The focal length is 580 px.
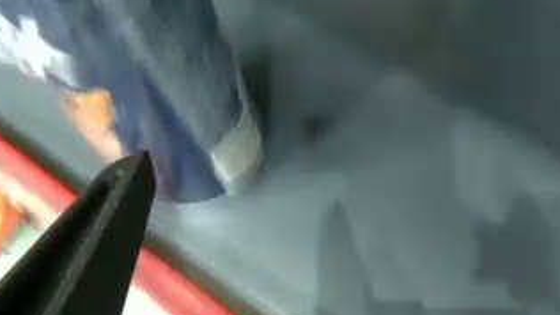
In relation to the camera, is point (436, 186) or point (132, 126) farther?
point (436, 186)

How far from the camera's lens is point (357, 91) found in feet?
0.862

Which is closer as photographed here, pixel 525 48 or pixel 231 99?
pixel 231 99

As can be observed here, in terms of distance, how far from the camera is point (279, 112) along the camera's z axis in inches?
10.37

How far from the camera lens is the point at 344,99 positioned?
26.2 centimetres

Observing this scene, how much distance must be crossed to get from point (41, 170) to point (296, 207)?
11.7cm

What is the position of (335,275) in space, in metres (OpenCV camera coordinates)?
(0.023, 0.048, 0.231)

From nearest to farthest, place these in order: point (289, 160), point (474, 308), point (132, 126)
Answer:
point (132, 126)
point (474, 308)
point (289, 160)

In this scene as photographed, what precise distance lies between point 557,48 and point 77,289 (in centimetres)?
24.1

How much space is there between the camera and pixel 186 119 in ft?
0.586

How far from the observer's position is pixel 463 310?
219 mm

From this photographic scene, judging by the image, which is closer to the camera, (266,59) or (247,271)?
(247,271)

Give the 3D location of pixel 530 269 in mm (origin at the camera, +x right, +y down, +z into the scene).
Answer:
(101, 45, 221)

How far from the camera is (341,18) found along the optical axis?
27.9 centimetres

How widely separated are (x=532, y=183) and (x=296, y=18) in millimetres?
133

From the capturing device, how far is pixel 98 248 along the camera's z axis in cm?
9.5

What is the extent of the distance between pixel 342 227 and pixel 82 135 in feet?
0.410

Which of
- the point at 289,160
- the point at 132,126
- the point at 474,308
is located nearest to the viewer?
the point at 132,126

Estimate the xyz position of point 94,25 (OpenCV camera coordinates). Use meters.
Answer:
(-0.039, -0.028, 0.131)

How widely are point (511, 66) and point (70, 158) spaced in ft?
0.664

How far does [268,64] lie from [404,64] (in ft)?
0.207

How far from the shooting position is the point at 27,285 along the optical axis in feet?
0.290

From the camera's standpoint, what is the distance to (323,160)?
0.824 feet
